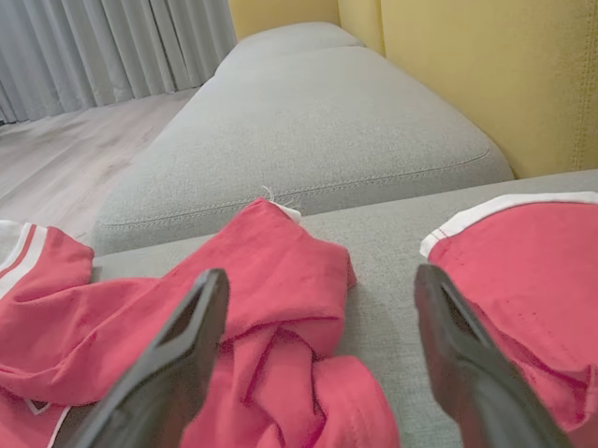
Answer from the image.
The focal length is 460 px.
Question: what depth is the point at (431, 443) at
Answer: 17.5 centimeters.

Question: Where along the depth axis is the point at (135, 440), counting from the camera?
Answer: 6.6 centimeters.

Question: If you measured from the camera, would the point at (201, 297) or the point at (20, 200) be closer?
Answer: The point at (201, 297).

Question: Estimate depth: the point at (445, 62).
Answer: 84.3 centimeters.

Question: Give me the direct distance from the point at (577, 1) to the point at (237, 400).
Answer: 49.5 centimeters.

Question: What's the length of the vector from the point at (135, 440) to the point at (431, 443)?
Answer: 14.4 centimeters.

Question: I want to know how far the point at (237, 400) is from the camera.
Answer: 18.9 centimeters.

Question: Find the distance between the point at (577, 1) and the camera.
Answer: 44.9 centimeters.

